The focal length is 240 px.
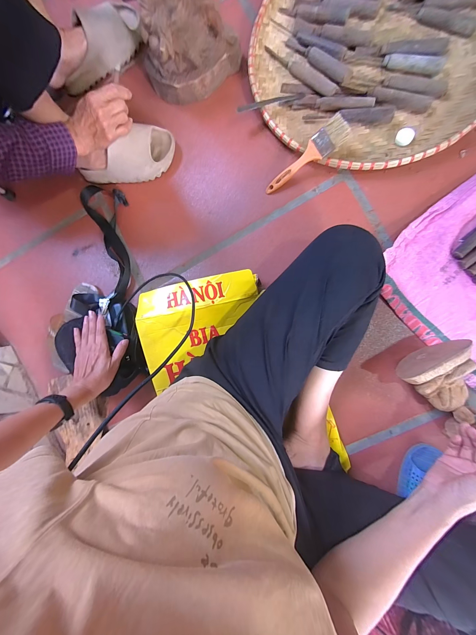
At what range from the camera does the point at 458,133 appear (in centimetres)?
44.3

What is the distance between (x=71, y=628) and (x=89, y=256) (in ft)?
2.097

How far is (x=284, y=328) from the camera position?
15.02 inches

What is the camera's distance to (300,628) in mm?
175

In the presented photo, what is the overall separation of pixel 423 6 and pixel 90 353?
3.096 ft

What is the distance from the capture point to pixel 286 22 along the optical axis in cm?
52.0

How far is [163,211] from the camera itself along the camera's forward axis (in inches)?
22.36

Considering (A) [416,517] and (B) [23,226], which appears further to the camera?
(B) [23,226]

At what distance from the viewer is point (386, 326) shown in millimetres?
489

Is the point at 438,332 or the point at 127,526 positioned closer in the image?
the point at 127,526

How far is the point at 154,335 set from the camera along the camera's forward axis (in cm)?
50.8

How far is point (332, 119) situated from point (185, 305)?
18.02 inches

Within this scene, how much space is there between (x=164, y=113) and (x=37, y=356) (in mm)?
679

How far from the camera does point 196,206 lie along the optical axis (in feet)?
1.824

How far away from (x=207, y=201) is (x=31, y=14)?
0.342 metres

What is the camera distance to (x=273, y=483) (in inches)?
12.95

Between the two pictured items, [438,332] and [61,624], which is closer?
[61,624]

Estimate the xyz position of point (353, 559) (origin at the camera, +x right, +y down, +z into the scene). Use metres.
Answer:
(0.171, 0.358, 0.355)

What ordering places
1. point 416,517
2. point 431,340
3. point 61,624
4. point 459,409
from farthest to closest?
1. point 431,340
2. point 459,409
3. point 416,517
4. point 61,624

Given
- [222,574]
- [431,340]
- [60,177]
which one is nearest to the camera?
[222,574]

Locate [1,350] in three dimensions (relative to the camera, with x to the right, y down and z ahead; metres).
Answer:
(-0.581, 0.080, 0.590)

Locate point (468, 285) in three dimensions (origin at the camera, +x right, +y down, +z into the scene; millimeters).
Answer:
(440, -61, 458)

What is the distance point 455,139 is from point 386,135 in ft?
0.384
